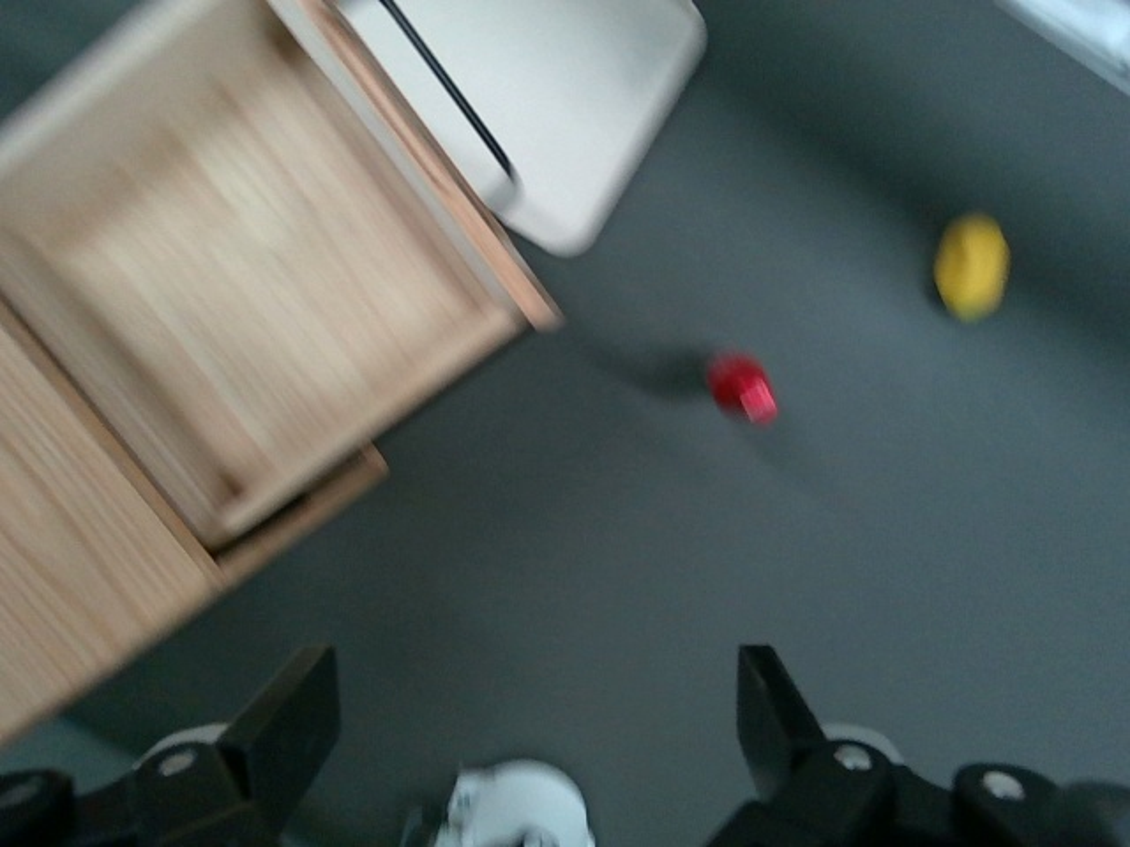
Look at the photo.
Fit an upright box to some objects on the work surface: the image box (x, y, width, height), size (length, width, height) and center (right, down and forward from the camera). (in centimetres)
1. red object: [706, 353, 73, 72], [5.3, 4.3, 15.4], [15.4, -3.8, 62.5] cm

